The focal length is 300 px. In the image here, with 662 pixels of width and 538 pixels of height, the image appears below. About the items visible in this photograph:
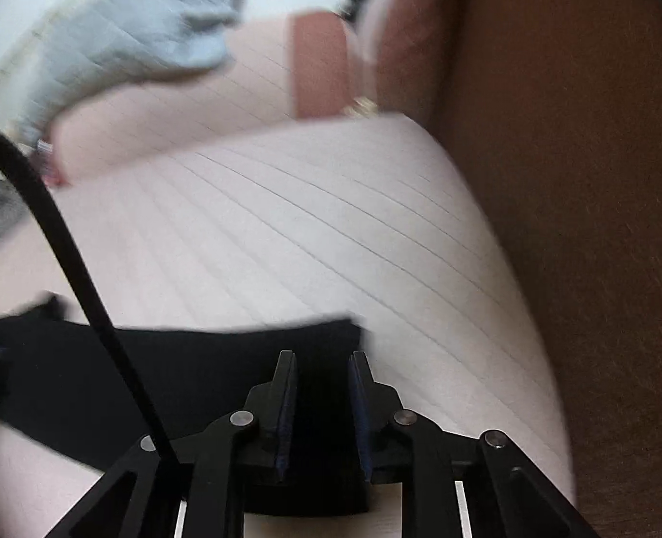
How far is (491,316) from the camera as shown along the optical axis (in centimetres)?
16.8

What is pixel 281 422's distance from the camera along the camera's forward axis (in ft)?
0.252

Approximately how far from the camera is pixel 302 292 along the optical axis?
0.189 metres

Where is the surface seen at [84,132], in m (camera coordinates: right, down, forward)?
(-0.577, -0.338, 0.474)

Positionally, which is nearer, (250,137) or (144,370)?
(144,370)

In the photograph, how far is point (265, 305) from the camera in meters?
0.185

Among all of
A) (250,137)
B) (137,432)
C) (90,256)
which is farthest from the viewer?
(250,137)

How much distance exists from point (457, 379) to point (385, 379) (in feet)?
0.134

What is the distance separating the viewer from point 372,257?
203 millimetres

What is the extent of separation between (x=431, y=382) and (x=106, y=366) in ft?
0.710

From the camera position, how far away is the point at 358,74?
0.455 meters

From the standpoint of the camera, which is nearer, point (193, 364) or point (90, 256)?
point (193, 364)

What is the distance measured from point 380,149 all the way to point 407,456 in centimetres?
30.6

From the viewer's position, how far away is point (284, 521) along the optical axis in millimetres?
106

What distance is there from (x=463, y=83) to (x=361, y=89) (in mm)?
189

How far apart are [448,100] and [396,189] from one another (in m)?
0.301

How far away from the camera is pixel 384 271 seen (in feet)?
0.635

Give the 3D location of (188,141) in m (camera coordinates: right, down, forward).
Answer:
(-0.278, -0.258, 0.507)

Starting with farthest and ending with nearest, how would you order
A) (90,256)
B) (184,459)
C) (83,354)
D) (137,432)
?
(90,256) > (83,354) > (137,432) > (184,459)

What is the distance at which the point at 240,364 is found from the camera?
0.162 m

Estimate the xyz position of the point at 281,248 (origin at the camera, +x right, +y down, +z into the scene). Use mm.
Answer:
(-36, -15, 216)

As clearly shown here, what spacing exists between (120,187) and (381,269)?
390mm

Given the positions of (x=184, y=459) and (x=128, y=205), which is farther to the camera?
(x=128, y=205)
